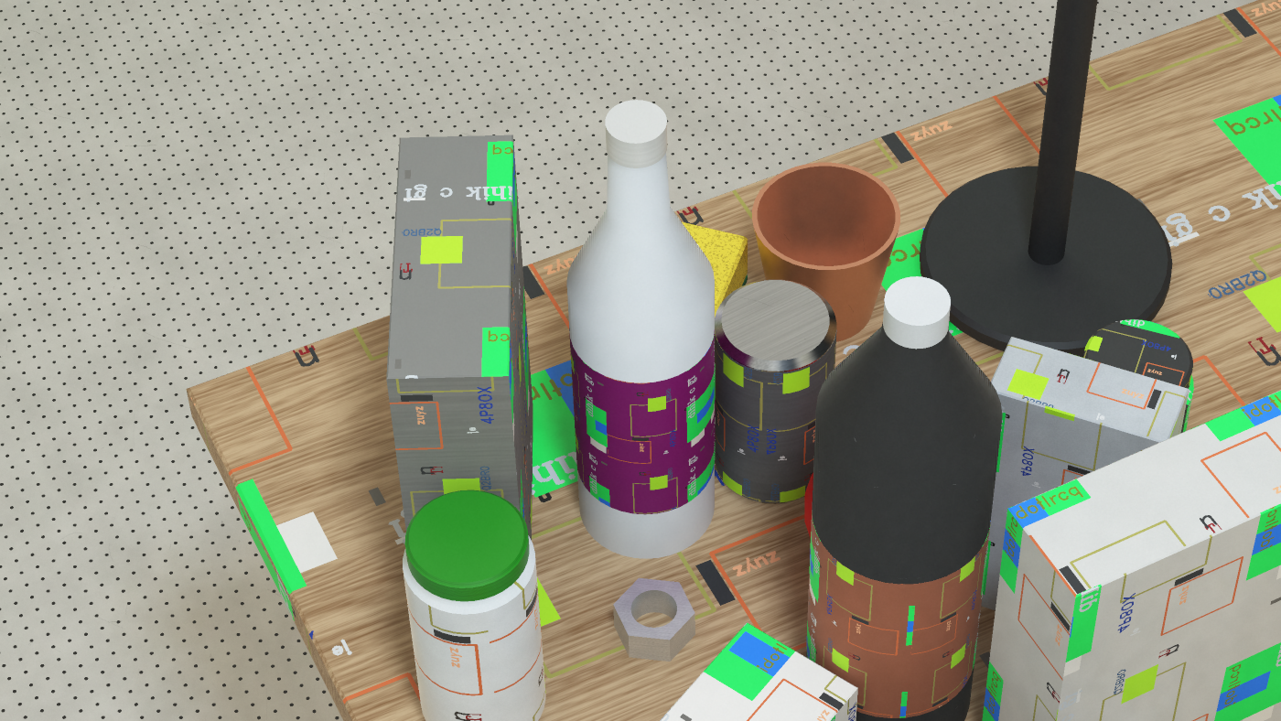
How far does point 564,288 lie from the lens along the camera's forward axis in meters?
1.775

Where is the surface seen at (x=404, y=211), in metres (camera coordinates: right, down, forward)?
(-0.120, -0.076, 1.510)

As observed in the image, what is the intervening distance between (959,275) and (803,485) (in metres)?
0.185

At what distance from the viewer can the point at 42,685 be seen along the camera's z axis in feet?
7.938

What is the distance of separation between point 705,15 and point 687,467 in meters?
1.394

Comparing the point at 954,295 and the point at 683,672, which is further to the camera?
the point at 954,295

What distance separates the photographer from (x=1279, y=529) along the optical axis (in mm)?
1411

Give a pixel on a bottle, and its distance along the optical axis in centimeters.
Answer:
(903,512), 139.3 centimeters

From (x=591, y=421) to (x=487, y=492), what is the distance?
102 mm

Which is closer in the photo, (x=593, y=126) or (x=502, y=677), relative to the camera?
(x=502, y=677)

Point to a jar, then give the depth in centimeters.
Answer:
(474,609), 146.3 centimeters

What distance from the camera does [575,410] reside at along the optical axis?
1.587m

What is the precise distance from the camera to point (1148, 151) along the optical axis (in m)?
1.841

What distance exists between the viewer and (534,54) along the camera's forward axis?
2.896 meters

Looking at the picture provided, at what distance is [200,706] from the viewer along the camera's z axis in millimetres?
2403

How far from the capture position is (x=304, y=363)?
68.52 inches

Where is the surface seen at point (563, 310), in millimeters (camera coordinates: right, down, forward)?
(-46, -30, 1764)

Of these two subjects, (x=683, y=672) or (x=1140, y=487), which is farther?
(x=683, y=672)

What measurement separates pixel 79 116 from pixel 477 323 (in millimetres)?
1482
